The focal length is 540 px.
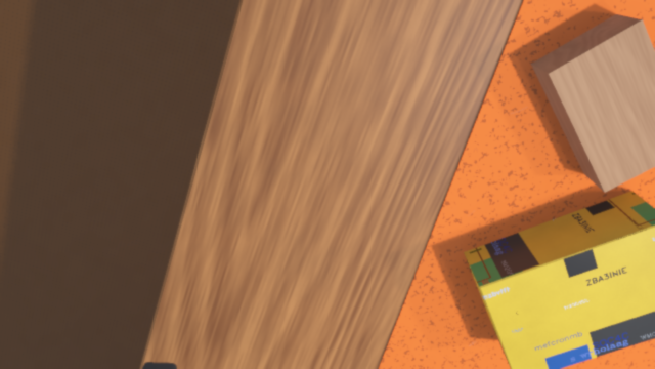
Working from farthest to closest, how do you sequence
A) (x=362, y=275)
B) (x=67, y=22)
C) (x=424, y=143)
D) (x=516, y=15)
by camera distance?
(x=67, y=22) → (x=362, y=275) → (x=424, y=143) → (x=516, y=15)

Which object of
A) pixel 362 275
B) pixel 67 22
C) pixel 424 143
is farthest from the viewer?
pixel 67 22

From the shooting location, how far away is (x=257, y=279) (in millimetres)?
401

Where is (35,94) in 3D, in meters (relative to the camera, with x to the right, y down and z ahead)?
(-0.578, -0.177, 1.061)

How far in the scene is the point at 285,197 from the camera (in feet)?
1.23

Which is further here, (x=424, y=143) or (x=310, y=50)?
(x=424, y=143)

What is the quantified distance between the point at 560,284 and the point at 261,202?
0.673 ft

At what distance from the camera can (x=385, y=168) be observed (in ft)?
1.20

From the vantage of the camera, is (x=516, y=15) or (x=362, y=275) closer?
(x=516, y=15)

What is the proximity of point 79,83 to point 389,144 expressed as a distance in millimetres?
888

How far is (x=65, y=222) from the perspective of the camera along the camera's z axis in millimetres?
1173

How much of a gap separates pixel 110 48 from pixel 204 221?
77.5cm

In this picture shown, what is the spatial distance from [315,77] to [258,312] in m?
0.19

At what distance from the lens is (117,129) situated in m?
1.09

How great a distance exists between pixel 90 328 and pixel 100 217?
0.31 meters

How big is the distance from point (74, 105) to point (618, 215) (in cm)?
101.5

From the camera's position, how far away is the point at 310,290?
0.40 m

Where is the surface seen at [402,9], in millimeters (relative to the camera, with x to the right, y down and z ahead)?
(45, -105, 324)

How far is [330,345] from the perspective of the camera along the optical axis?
1.393ft

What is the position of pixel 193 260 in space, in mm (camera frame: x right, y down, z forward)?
(-99, 56, 395)

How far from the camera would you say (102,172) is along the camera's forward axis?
1.13 meters

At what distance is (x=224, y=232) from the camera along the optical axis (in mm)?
385
